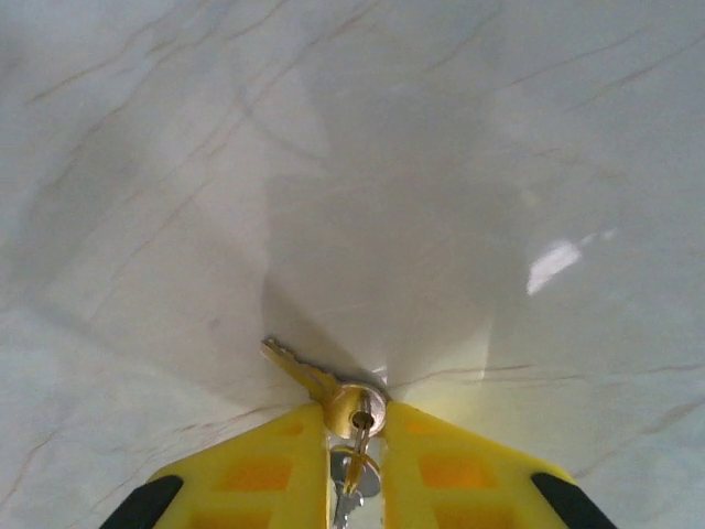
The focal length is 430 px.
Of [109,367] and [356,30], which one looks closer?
[356,30]

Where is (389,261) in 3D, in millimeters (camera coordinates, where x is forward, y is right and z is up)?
(77, 8, 1)

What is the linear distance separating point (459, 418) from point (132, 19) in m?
0.093

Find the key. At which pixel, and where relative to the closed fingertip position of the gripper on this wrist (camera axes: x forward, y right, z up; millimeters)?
(321, 380), offset (-4, -7, 11)

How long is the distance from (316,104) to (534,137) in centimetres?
3.4

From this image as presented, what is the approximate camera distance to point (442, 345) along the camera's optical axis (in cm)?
8.4

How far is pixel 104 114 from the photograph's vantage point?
0.233 feet

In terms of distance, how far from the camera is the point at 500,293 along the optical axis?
0.078m

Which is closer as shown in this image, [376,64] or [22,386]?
[376,64]

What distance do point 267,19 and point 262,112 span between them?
1.3cm

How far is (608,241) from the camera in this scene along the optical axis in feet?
0.238

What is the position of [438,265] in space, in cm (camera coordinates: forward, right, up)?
(7.7, 1.6, 0.0)

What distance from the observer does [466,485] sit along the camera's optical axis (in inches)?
2.82

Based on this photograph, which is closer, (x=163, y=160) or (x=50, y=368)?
(x=163, y=160)

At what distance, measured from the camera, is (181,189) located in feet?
0.247

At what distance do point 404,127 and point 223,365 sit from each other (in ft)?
0.196

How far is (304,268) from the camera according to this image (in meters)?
0.079

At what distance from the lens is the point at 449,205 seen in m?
0.072
